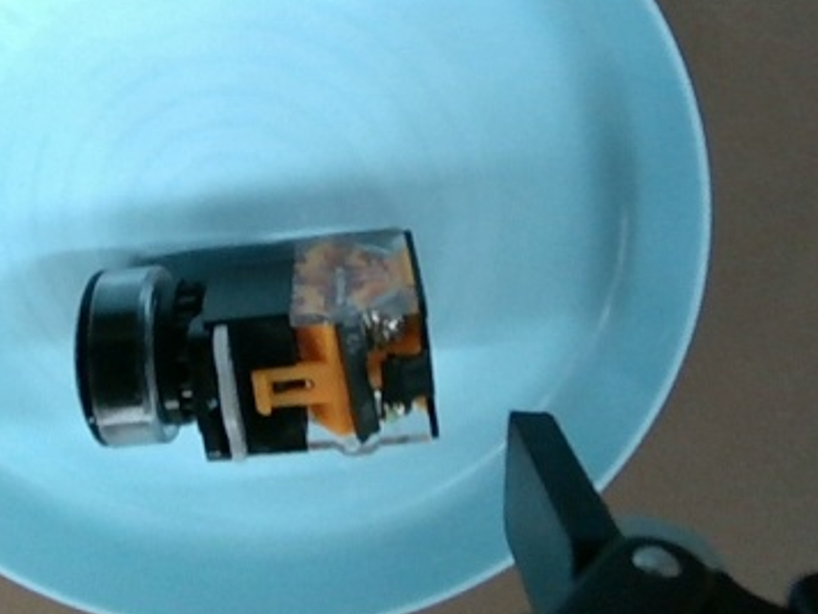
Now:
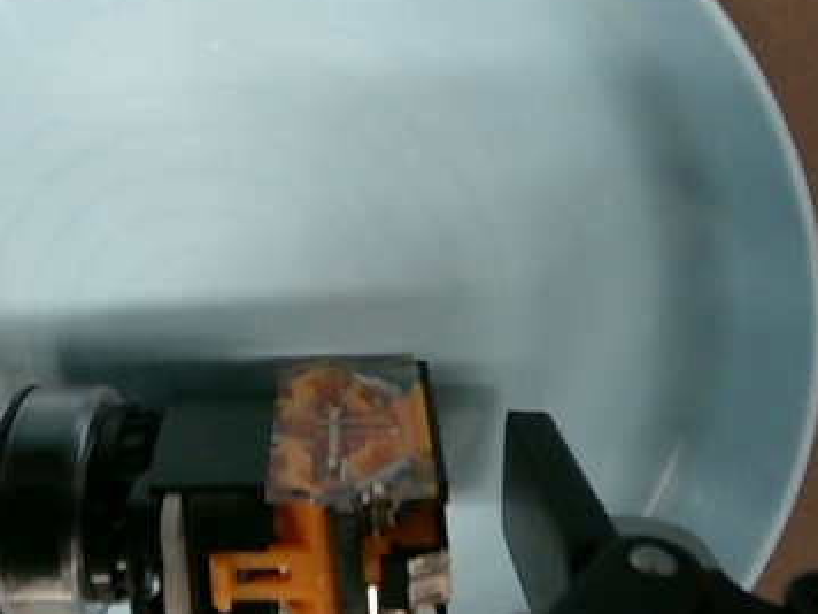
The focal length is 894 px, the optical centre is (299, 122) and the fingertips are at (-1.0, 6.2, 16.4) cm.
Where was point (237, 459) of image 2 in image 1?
[267, 300]
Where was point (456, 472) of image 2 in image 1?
[434, 302]
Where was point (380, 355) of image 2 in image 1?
[374, 230]
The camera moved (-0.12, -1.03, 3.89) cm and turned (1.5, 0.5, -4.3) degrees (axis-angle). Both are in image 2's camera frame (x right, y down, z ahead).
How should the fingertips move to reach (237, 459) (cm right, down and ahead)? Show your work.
In image 1: (267, 300)
Lens distortion: small
Without the rotation = (267, 300) rotated by (-1.5, -0.5, 4.3) degrees = (245, 321)
Parallax in y = 321 − 459 = -138 px
Pixels from centre = 321 − 122 = 199 px
Depth = (focal length × move down − pixels from centre × move ahead) ÷ parallax = (894 × (-1.03) − 199 × 3.89) ÷ (-138) = (-920.82 − 774.11) ÷ (-138) = -1694.93 ÷ (-138) = 12.3 cm
Right of the camera = (x − centre x) × depth ÷ focal length = (237 − 299) × 12.3 ÷ 894 = -0.9 cm
Down from the camera = (y − centre y) × depth ÷ focal length = (459 − 122) × 12.3 ÷ 894 = 4.6 cm
From the fingertips = (right, down, depth) − fingertips = (-0.9, 4.6, 12.3) − (-1.0, 6.2, 16.4) = (0.1, -1.6, -4.1) cm
Would closing now pinch that exact spot? no
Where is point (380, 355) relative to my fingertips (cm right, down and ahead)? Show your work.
In image 1: (374, 230)
Lens distortion: small
Without the rotation = (374, 230) rotated by (-1.5, -0.5, 4.3) degrees = (357, 259)
Parallax in y = 259 − 355 = -96 px
Pixels from centre = 259 − 122 = 137 px
Depth = (focal length × move down − pixels from centre × move ahead) ÷ parallax = (894 × (-1.03) − 137 × 3.89) ÷ (-96) = (-920.82 − 532.93) ÷ (-96) = -1453.75 ÷ (-96) = 15.1 cm
Right of the camera = (x − centre x) × depth ÷ focal length = (380 − 299) × 15.1 ÷ 894 = 1.4 cm
Down from the camera = (y − centre y) × depth ÷ focal length = (355 − 122) × 15.1 ÷ 894 = 3.9 cm
From the fingertips = (right, down, depth) − fingertips = (1.4, 3.9, 15.1) − (-1.0, 6.2, 16.4) = (2.4, -2.3, -1.3) cm
Would closing now pinch that exact spot? no
